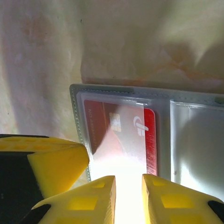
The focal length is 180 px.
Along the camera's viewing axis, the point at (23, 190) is 10.2 cm out.
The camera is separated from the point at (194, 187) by 8.4 cm.
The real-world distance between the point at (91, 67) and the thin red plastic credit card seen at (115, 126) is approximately 4.5 cm.
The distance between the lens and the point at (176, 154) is 8.4 cm.
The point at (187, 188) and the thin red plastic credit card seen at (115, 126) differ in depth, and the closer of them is the point at (187, 188).
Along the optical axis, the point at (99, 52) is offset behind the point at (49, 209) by 5.2 cm.
